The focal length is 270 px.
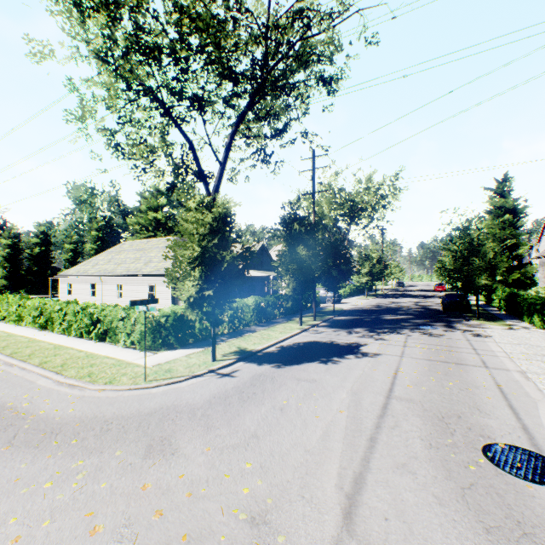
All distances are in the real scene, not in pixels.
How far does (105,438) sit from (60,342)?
1034 cm

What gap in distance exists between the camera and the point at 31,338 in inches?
554

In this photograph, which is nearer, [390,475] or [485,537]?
[485,537]

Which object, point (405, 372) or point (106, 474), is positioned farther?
point (405, 372)

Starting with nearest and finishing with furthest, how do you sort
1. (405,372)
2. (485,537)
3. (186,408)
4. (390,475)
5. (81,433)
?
(485,537)
(390,475)
(81,433)
(186,408)
(405,372)

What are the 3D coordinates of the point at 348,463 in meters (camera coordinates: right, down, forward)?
(1.31, 3.29, 4.70)

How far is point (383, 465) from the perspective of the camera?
465cm

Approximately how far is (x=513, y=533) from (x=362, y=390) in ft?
14.2

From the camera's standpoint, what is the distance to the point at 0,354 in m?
11.2

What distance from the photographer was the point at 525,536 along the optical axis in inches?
133

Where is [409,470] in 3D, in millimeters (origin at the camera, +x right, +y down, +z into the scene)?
(2269, 3287, 4523)

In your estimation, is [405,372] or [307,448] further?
[405,372]

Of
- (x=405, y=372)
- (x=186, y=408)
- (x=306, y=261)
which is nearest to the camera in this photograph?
(x=186, y=408)

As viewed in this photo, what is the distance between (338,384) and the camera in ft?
26.7

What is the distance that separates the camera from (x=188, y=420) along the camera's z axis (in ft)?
20.2

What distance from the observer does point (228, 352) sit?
11.2 meters

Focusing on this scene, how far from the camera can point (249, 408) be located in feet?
21.9

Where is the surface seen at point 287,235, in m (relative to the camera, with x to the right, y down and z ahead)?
(0.92, -2.28, 16.80)

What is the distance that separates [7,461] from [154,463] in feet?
8.67

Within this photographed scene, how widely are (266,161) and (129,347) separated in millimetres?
18171

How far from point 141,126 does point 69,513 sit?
18.9m

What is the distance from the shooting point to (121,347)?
484 inches

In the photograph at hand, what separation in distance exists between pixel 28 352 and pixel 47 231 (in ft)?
250
